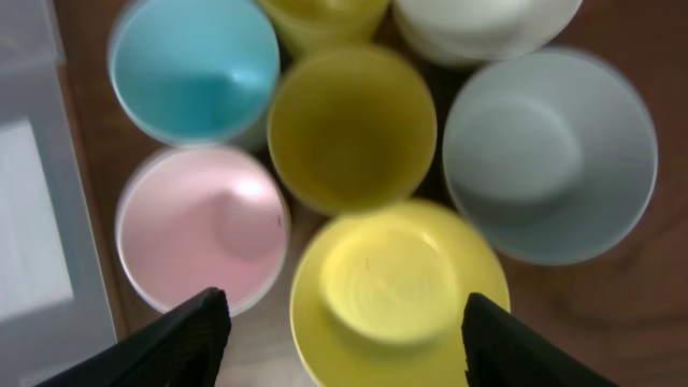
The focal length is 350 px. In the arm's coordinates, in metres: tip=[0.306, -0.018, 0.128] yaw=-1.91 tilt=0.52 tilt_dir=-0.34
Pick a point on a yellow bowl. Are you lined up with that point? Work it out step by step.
Yellow bowl: at (369, 294)
Going straight down, the gripper lands at: (340, 263)
Gap right in the image ~ 0.019 m
Gap up in the image ~ -0.020 m
Image right, in the arm's axes = (cos(yaw), sin(yaw)) = (cos(-1.91), sin(-1.91)) = (-0.333, -0.943)
Image up, in the arm's axes = (-sin(yaw), cos(yaw)) = (0.943, -0.333)
Move = gap right * image right + gap up * image up = 0.019 * (-0.333, -0.943) + (-0.020) * (0.943, -0.333) = (-0.025, -0.011) m
Goal = tip + move = (0.306, -0.018) + (-0.025, -0.011) = (0.281, -0.029) m
Distance to move = sqrt((-0.025)**2 + (-0.011)**2) = 0.027 m
Lined up (within 0.02 m)? 0.027 >= 0.02, so no
